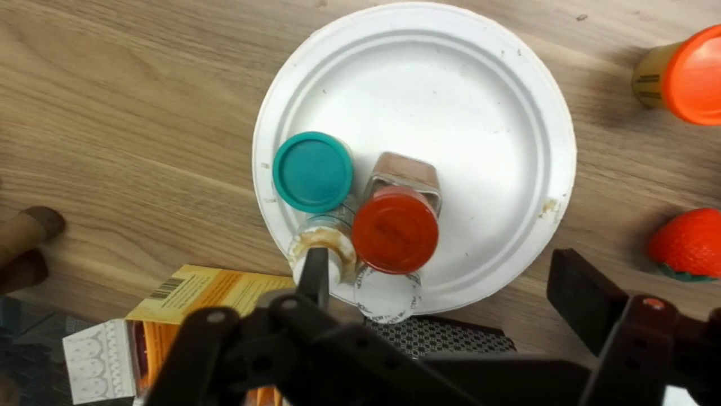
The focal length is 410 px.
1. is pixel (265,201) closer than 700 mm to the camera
yes
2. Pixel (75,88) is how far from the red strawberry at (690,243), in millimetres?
442 mm
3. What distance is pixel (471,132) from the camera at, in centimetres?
28.9 cm
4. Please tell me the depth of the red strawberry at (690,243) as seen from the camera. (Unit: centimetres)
25.9 cm
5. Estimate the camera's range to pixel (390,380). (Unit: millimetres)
80 mm
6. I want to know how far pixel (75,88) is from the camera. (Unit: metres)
0.315 m
